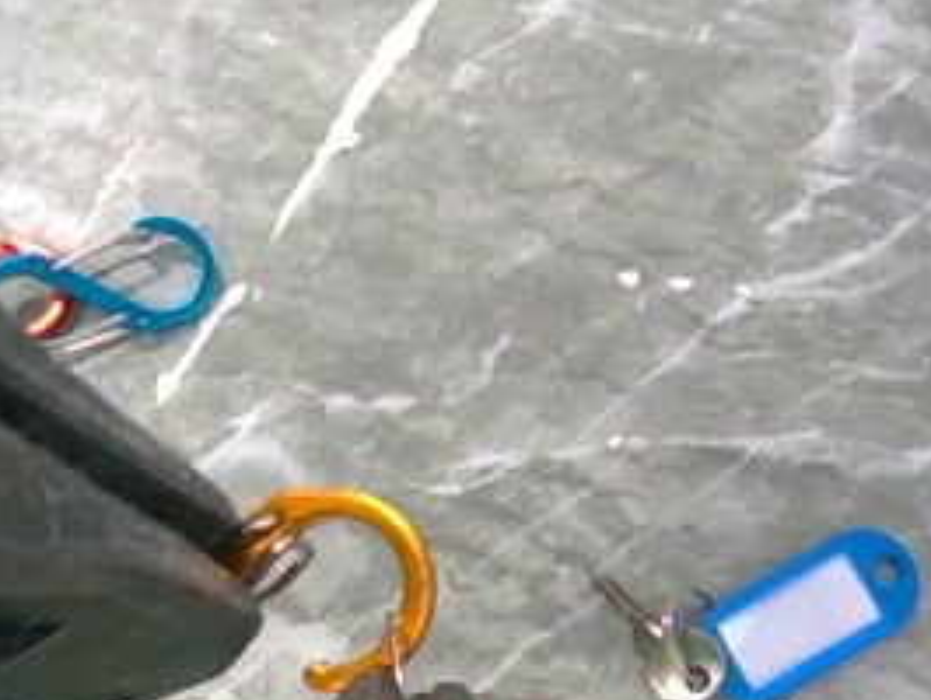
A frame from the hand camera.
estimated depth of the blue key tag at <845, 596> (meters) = 0.272
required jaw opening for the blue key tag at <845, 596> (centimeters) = 2.3
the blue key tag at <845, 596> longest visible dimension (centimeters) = 4.3
